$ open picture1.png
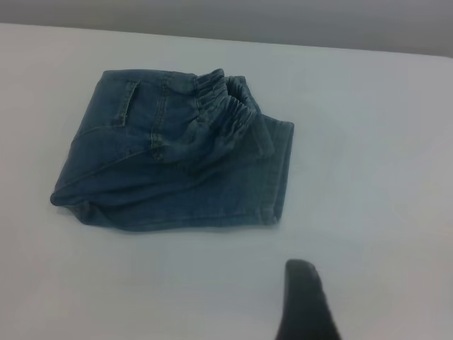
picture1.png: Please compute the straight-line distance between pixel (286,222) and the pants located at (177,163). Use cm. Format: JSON {"result_cm": 14.8}
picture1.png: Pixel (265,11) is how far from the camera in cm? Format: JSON {"result_cm": 76.0}
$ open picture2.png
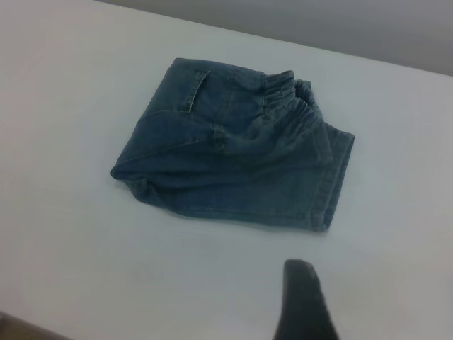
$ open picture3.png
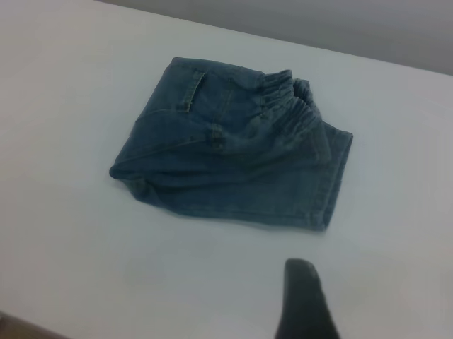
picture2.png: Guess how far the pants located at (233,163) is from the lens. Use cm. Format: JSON {"result_cm": 53.0}
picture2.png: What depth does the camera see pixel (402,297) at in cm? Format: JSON {"result_cm": 46.6}
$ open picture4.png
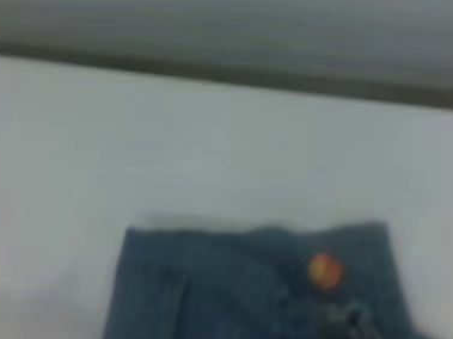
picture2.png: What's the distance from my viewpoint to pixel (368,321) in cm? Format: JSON {"result_cm": 44.9}
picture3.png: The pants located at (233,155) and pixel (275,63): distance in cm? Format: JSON {"result_cm": 27.9}
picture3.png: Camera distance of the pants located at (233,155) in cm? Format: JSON {"result_cm": 51.6}
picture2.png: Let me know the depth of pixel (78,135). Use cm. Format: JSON {"result_cm": 61.7}
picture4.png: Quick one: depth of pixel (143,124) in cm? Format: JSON {"result_cm": 70.2}
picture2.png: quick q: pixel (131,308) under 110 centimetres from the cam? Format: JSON {"result": true}
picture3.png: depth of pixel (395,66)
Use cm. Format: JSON {"result_cm": 72.6}
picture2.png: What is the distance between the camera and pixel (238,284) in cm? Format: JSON {"result_cm": 47.3}
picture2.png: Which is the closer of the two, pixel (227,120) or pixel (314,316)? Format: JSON {"result": "pixel (314,316)"}
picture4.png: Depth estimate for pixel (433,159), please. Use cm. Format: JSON {"result_cm": 62.2}
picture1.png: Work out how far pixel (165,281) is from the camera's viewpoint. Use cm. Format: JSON {"result_cm": 47.5}
